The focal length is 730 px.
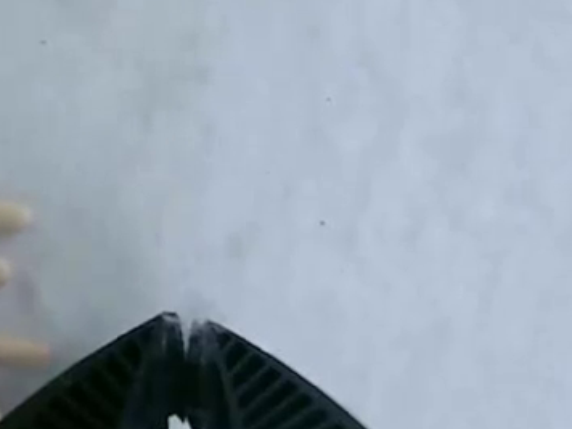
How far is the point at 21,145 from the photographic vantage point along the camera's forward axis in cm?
13.2

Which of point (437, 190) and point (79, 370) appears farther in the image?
point (437, 190)

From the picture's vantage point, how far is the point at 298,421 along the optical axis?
102mm

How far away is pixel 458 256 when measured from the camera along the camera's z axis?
160 millimetres

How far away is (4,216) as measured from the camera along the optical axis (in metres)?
0.13

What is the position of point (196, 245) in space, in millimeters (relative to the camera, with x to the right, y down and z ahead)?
(-17, 6, 141)

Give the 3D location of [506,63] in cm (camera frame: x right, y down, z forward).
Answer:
(4.9, -3.3, 17.0)

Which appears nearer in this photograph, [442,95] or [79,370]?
[79,370]

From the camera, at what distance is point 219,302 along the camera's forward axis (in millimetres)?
142

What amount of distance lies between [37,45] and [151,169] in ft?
0.10

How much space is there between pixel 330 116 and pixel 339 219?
0.02 metres

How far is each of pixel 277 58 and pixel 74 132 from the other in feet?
0.15

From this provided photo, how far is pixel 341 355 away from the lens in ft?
0.49

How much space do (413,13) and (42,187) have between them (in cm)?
8.8

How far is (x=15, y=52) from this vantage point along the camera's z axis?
0.441 feet

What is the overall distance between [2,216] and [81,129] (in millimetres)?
22

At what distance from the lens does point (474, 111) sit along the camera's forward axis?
0.17 metres

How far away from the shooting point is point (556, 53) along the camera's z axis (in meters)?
0.17

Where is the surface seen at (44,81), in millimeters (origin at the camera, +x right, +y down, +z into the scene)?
(-46, -25, 135)

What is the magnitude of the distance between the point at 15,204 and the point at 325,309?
0.06 m
